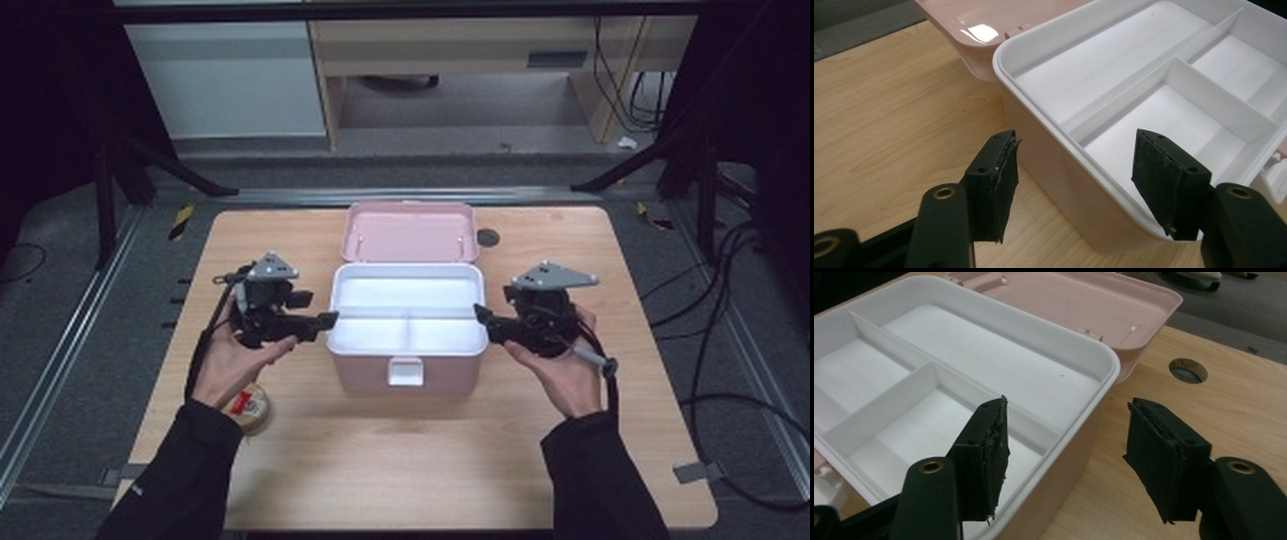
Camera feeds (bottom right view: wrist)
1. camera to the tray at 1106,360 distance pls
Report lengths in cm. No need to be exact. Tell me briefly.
Approximately 18 centimeters.
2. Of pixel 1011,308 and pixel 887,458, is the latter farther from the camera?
no
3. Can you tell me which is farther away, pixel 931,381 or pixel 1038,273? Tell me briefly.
Farther: pixel 1038,273
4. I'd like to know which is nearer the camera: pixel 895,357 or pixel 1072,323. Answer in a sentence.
I'd say pixel 895,357.
